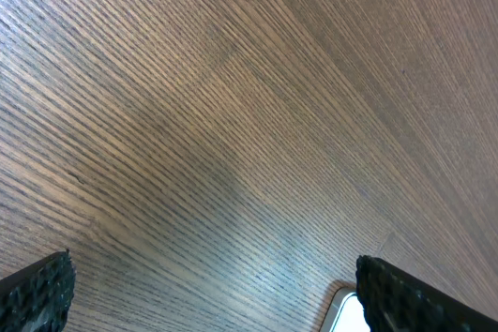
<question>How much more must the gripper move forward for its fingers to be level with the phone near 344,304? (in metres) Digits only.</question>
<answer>0.059</answer>
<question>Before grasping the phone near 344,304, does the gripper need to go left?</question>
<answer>No</answer>
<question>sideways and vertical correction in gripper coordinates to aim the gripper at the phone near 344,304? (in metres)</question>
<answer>right: 0.077 and down: 0.088</answer>
